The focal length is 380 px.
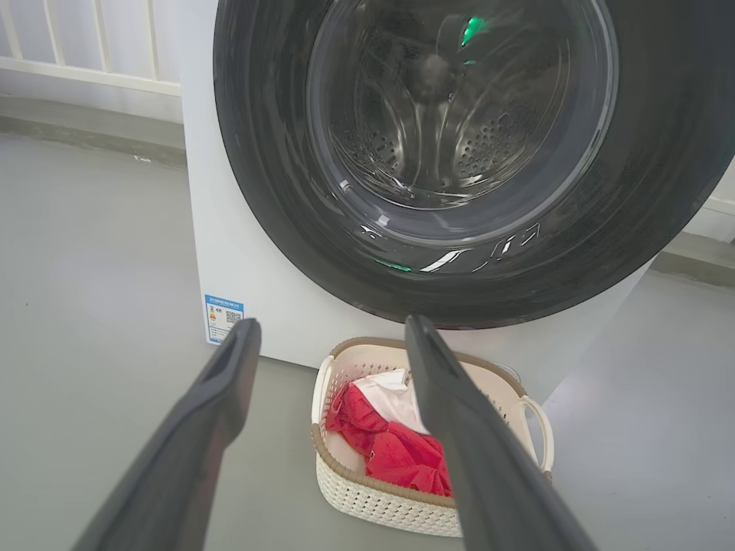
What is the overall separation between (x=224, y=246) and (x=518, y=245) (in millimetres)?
388

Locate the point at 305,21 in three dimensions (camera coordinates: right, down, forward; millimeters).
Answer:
(-61, -251, 353)

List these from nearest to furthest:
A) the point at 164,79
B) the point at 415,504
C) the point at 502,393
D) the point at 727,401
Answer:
the point at 415,504
the point at 502,393
the point at 727,401
the point at 164,79

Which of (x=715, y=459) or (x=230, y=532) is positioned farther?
(x=715, y=459)

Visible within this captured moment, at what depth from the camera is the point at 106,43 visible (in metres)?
1.078

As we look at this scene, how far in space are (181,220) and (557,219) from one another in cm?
95.6

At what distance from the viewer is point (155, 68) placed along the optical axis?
3.620 ft

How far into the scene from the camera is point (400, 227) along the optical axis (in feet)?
1.609

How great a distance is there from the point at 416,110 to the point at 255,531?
0.549 metres

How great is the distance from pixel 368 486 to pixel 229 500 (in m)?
0.217

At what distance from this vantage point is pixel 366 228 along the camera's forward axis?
0.464m

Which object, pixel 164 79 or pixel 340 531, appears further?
pixel 164 79

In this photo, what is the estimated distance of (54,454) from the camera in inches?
18.60

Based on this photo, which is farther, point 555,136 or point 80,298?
point 80,298

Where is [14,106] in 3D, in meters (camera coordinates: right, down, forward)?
(-1.350, -0.651, 1.248)

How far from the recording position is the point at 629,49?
324mm

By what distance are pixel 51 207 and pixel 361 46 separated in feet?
3.520

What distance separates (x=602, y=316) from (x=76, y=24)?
5.248 feet

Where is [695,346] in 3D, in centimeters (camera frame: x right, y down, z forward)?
(80.6, 17.4, 96.6)

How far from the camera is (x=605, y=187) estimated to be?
38.7 centimetres

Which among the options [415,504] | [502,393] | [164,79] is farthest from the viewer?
[164,79]

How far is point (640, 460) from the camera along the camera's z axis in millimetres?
657

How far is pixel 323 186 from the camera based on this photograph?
1.460 ft
